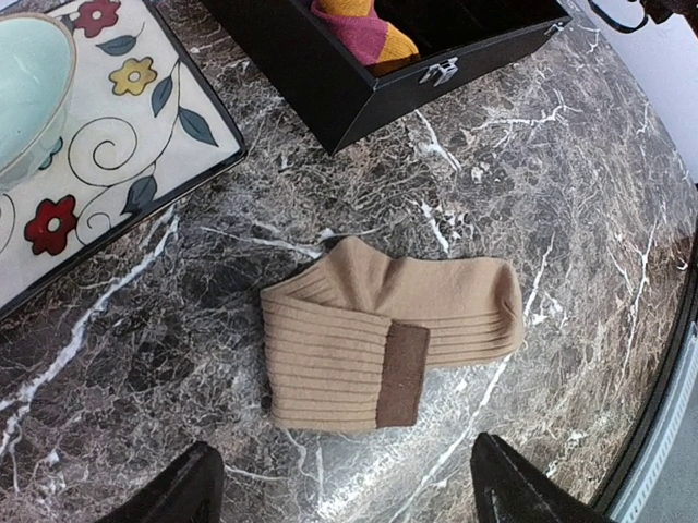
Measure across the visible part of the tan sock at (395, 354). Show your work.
Actual size ≈ 10.9 cm
Edges: (388, 256), (401, 425)
Size in pixels = √((401 - 388)² + (425 - 256)²) = 169 px
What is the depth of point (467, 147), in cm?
29.4
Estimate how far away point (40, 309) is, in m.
0.168
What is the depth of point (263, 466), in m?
0.191
